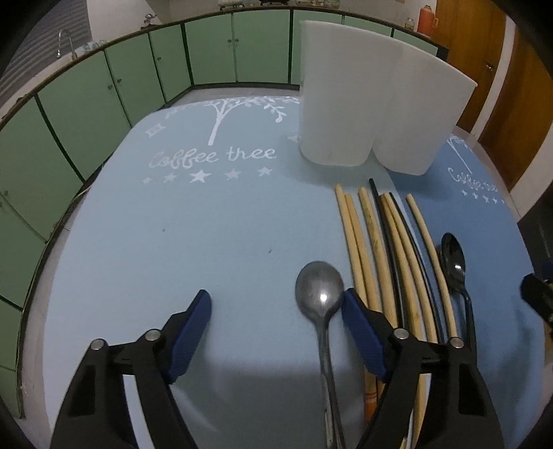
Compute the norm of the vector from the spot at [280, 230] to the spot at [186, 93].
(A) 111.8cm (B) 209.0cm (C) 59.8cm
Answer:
B
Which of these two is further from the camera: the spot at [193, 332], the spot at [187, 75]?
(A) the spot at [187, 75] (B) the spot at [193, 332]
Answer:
A
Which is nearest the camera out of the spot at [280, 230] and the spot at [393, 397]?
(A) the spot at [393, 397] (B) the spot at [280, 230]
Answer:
A
